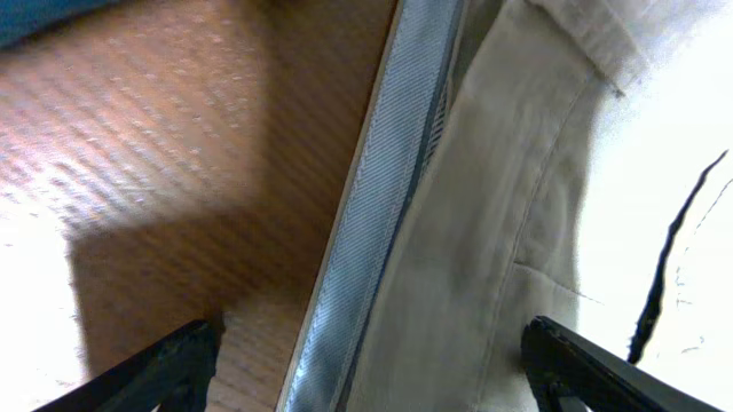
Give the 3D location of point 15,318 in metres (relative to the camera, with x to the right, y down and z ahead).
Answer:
(-0.077, 0.024, 0.080)

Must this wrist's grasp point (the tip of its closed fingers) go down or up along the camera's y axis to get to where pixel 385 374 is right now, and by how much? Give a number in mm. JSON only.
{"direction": "down", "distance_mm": 19}

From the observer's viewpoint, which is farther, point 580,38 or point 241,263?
point 580,38

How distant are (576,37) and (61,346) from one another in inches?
6.72

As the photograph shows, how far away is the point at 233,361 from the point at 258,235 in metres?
0.036

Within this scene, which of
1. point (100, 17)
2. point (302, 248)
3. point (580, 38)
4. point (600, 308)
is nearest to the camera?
point (100, 17)

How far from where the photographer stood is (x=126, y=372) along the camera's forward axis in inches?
2.62

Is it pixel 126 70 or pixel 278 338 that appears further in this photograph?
pixel 278 338

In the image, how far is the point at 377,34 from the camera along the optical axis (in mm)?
102

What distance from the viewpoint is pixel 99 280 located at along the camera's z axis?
0.280 ft

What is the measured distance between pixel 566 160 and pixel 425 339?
79 millimetres

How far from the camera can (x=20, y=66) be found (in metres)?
0.074

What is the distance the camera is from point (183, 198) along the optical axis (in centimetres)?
9.0

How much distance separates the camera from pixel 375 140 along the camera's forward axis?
10.5cm

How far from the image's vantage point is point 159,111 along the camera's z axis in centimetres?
8.5

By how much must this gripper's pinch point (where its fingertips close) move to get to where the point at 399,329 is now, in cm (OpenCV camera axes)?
(1.0, 0.4, 2.0)

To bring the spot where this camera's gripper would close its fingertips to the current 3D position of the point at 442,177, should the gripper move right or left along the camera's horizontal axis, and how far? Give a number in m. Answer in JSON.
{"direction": "right", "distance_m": 0.023}

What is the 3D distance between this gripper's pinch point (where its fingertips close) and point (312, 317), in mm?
20

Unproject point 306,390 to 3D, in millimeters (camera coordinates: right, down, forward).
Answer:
(-19, 54, 109)

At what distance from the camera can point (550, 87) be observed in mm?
125

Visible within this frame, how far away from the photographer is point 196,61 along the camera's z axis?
0.283 feet

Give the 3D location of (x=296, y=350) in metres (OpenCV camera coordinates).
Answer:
(-0.021, 0.042, 0.107)

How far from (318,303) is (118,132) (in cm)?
6.6

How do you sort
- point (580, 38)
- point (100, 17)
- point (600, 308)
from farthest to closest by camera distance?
point (600, 308)
point (580, 38)
point (100, 17)

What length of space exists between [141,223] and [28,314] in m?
0.030

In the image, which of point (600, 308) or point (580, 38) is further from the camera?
point (600, 308)

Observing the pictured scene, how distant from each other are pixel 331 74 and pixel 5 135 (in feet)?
0.235
